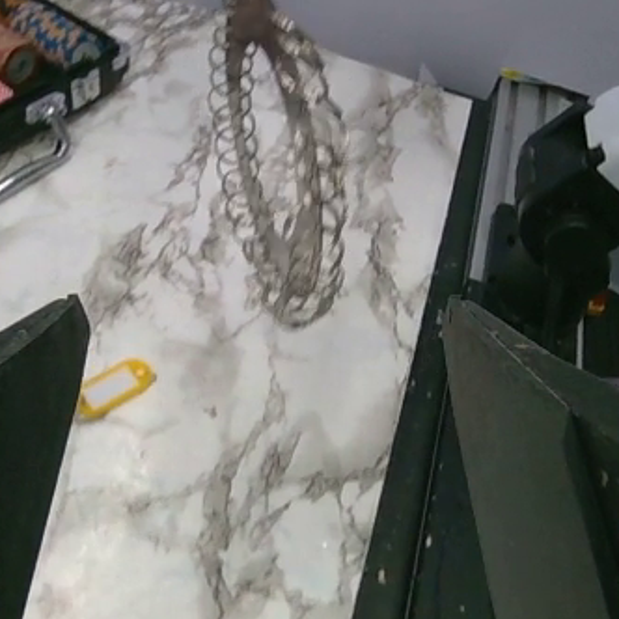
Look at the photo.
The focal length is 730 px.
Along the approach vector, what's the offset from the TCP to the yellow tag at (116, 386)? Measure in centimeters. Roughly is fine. The approach depth from the fingertips to the yellow tag at (116, 386) is about 12 centimeters.
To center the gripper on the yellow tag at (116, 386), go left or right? Aligning the TCP with the yellow tag at (116, 386) requires a shift to the left.
